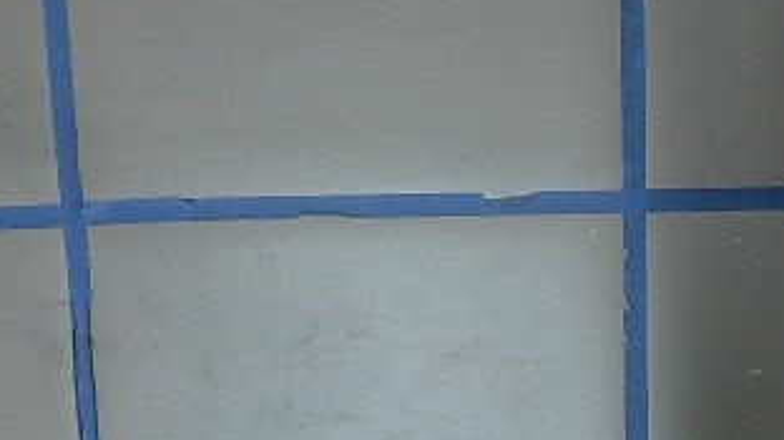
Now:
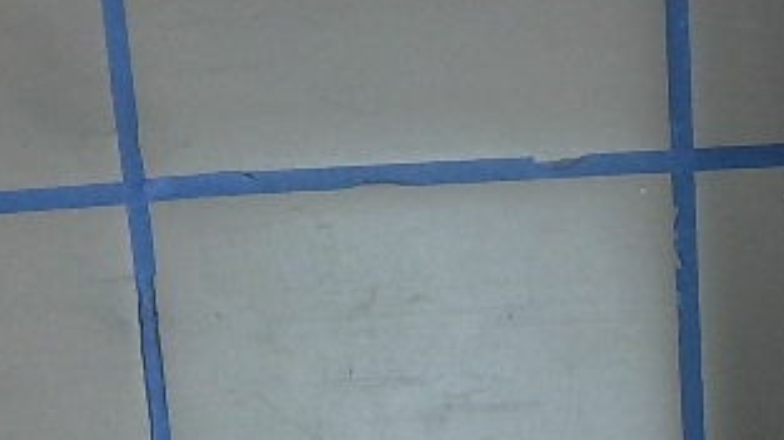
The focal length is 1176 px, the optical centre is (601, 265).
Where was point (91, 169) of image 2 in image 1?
[29, 190]
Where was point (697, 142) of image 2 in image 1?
[650, 182]
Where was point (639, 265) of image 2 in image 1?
[587, 307]
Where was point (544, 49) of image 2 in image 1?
[495, 83]
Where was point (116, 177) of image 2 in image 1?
[54, 199]
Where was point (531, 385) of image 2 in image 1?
[473, 427]
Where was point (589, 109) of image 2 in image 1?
[540, 146]
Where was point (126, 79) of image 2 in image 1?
[67, 99]
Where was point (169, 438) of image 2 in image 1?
out of view
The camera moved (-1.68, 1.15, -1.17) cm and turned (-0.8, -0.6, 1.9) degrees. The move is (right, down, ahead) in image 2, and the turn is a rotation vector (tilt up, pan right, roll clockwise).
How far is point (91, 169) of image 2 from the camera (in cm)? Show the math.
Match in image 1: (29, 190)
Lens distortion: small
Without the rotation = (29, 190) rotated by (0.8, 0.6, -1.9) degrees = (41, 193)
Disparity in x = 41 - 91 = -50 px
Pixels from centre = 41 - 601 = -560 px
Depth = (focal length * move right - pixels from centre * move ahead) / disparity = (1176 * (-1.68) - (-560) * (-1.17)) / (-50) = (-1975.68 - 655.2) / (-50) = -2630.88 / (-50) = 52.6 cm
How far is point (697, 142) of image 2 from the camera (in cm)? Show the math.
Match in image 1: (650, 182)
Lens distortion: small
Without the rotation = (650, 182) rotated by (0.8, 0.6, -1.9) degrees = (659, 164)
Disparity in x = 659 - 697 = -38 px
Pixels from centre = 659 - 601 = 58 px
Depth = (focal length * move right - pixels from centre * move ahead) / disparity = (1176 * (-1.68) - 58 * (-1.17)) / (-38) = (-1975.68 - (-67.86)) / (-38) = -1907.82 / (-38) = 50.2 cm
